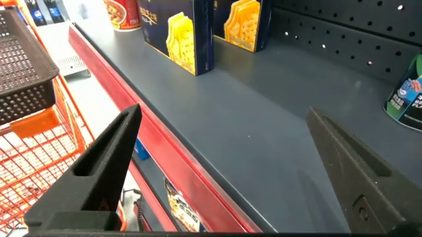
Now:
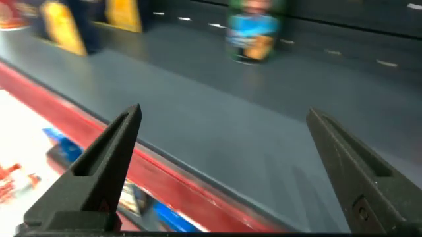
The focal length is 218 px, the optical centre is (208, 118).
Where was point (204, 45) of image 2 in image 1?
[338, 83]
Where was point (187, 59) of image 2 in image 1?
[319, 101]
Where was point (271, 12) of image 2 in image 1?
out of view
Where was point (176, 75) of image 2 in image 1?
[308, 124]
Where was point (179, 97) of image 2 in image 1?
[319, 164]
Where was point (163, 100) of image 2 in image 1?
[297, 163]
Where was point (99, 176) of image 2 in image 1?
on the gripper
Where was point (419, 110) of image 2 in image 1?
out of view
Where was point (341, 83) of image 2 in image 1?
out of view
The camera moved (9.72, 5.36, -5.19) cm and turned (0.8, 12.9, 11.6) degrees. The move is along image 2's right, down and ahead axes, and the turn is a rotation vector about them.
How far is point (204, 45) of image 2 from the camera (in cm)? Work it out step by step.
In image 1: (338, 83)
Lens distortion: small
Without the rotation = (338, 83) rotated by (-0.8, -12.9, -11.6) degrees = (270, 71)
Parallax in x = 270 - 204 = 66 px
Pixels from centre = 270 - 208 = 62 px
Depth = (focal length * move right - pixels from centre * move ahead) / parallax = (218 * 9.72 - 62 * (-5.19)) / 66 = (2118.96 - (-321.78)) / 66 = 2440.74 / 66 = 37.0 cm
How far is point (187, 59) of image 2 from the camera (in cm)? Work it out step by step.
In image 1: (319, 101)
Lens distortion: small
Without the rotation = (319, 101) rotated by (-0.8, -12.9, -11.6) degrees = (258, 90)
Parallax in x = 258 - 187 = 71 px
Pixels from centre = 258 - 208 = 50 px
Depth = (focal length * move right - pixels from centre * move ahead) / parallax = (218 * 9.72 - 50 * (-5.19)) / 71 = (2118.96 - (-259.5)) / 71 = 2378.46 / 71 = 33.5 cm
